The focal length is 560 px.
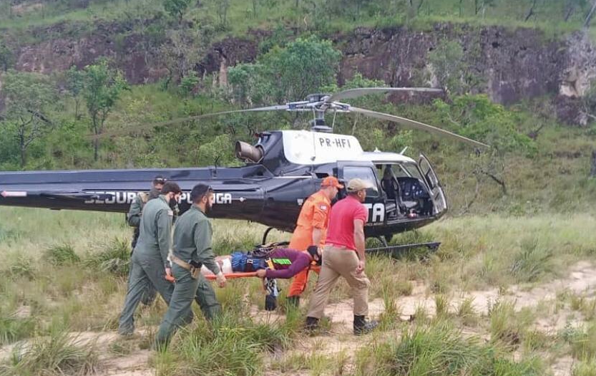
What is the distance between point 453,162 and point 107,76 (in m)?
19.4

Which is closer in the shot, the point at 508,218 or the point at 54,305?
the point at 54,305

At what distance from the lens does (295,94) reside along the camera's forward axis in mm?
28624

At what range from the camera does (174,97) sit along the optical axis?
35904 millimetres

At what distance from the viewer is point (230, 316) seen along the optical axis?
5.86m

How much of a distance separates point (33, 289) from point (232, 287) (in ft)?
9.17

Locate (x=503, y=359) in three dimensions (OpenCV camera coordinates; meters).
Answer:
(1.90, 1.59, 5.23)

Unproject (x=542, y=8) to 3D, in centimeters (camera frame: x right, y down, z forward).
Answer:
(1744, -1280, 3944)

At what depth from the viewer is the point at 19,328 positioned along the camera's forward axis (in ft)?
19.8

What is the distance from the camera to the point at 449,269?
364 inches

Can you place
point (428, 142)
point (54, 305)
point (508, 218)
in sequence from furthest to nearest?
point (428, 142), point (508, 218), point (54, 305)

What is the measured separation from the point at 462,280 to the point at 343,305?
2.21 meters

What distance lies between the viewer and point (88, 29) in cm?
3944

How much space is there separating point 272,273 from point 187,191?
7.63 feet

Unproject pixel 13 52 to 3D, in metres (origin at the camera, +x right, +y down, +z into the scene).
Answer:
(-19.90, -9.47, 38.62)

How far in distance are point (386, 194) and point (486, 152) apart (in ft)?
61.0

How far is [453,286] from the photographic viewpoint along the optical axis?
858 centimetres

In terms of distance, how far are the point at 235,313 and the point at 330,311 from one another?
5.56 ft

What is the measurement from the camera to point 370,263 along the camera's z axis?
907cm

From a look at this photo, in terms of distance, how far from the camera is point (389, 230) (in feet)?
31.8

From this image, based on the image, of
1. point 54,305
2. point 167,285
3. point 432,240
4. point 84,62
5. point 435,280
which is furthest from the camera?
point 84,62

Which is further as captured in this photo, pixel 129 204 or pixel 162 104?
pixel 162 104

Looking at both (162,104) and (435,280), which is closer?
(435,280)
